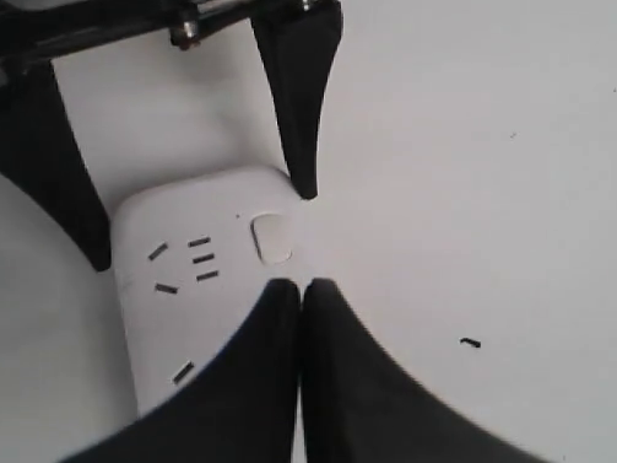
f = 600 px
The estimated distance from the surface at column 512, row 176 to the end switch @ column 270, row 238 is five inches.
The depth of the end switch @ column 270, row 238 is nine inches.
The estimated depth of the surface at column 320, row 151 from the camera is ten inches.
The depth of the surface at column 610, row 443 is nine inches.
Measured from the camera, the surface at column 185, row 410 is three inches away.
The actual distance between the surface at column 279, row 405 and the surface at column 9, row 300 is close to seven inches.
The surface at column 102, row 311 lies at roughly nine inches from the camera.
